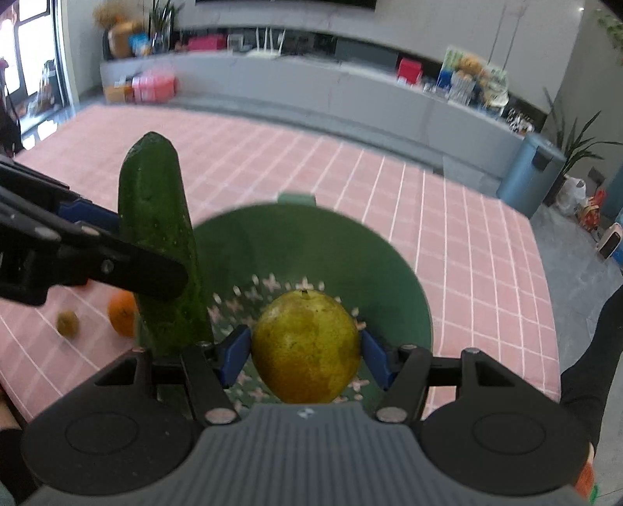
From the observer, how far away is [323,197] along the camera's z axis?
14.92 inches

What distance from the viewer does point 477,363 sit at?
0.255ft

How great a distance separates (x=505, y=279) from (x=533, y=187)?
1.125 meters

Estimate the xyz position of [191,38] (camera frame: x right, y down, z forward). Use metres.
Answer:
(-0.854, -1.655, 1.558)

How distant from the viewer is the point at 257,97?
1.569m

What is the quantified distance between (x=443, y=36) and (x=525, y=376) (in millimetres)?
1717

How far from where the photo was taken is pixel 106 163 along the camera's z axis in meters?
0.397

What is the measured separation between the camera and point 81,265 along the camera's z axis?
71mm

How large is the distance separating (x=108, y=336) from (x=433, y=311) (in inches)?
12.74

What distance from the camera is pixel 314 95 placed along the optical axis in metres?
1.456

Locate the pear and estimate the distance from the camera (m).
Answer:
(306, 346), 0.124 m

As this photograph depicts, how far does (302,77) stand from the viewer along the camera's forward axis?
139.1cm

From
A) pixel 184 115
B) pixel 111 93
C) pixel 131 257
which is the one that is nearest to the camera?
pixel 131 257

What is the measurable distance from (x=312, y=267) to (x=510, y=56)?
5.859ft

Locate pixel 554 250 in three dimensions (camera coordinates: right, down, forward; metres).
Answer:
(1.217, -0.057, 1.052)

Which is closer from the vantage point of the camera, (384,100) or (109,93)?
(384,100)

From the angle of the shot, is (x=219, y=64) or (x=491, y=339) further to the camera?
(x=219, y=64)

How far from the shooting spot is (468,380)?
0.224 ft

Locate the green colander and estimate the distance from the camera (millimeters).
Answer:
(374,253), 227 millimeters
